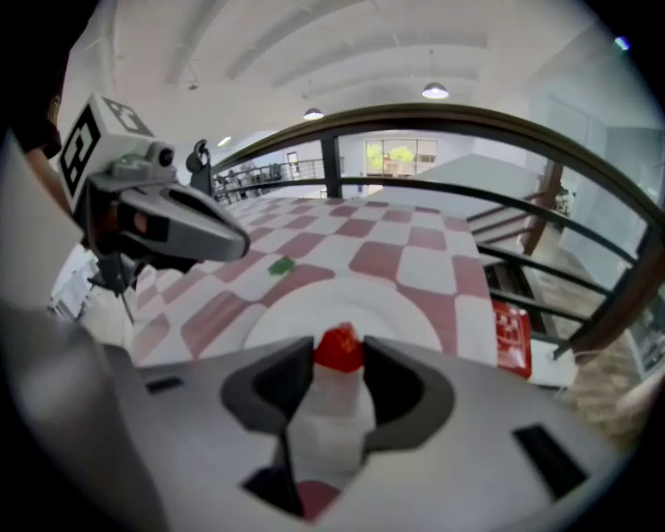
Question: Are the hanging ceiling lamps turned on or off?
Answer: The hanging ceiling lamps appear to be turned on.

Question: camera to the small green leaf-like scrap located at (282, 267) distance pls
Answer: approximately 24.6cm

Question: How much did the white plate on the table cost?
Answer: The photo doesn't show what the plate cost, so I can't tell.

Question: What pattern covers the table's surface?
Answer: Checkered

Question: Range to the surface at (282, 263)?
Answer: approximately 25.4cm

